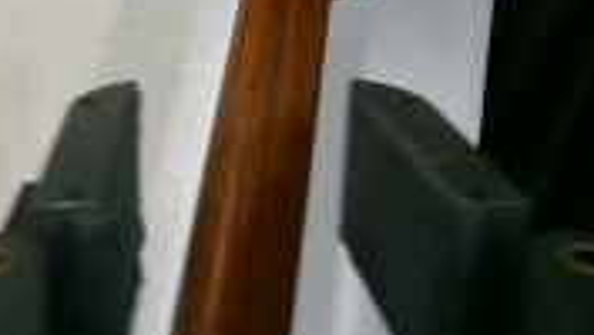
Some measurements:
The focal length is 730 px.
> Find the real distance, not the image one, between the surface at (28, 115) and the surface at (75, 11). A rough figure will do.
approx. 26 mm
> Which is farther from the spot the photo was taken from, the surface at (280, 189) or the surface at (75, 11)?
the surface at (75, 11)
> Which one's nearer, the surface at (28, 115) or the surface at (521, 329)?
the surface at (521, 329)
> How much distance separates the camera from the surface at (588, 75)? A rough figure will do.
approx. 221 mm
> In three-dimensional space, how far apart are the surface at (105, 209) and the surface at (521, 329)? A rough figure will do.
approx. 41 mm
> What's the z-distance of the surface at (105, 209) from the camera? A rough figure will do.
approx. 72 mm
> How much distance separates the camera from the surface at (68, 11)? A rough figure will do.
approx. 158 mm
